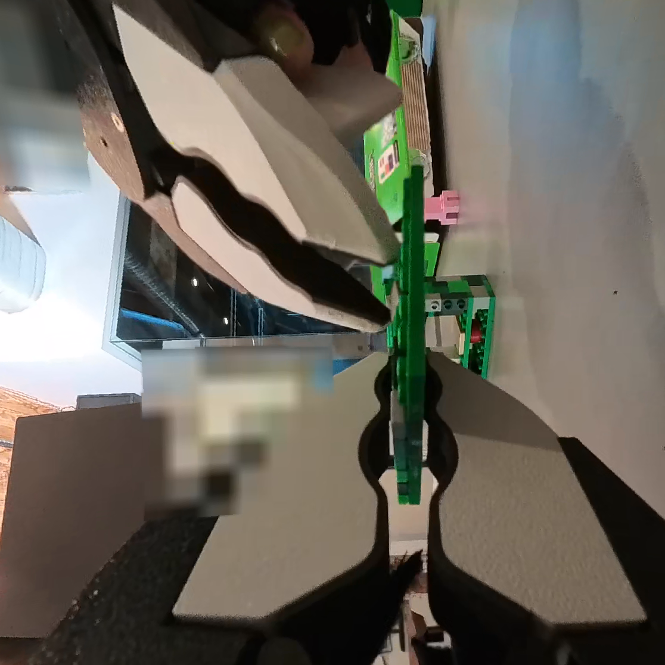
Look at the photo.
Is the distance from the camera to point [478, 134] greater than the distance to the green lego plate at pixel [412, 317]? Yes
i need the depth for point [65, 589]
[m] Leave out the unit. 0.616
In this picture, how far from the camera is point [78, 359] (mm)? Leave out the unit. 3174
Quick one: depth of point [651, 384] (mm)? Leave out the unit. 110
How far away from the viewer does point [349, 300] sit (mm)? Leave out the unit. 139
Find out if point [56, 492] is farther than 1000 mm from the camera No
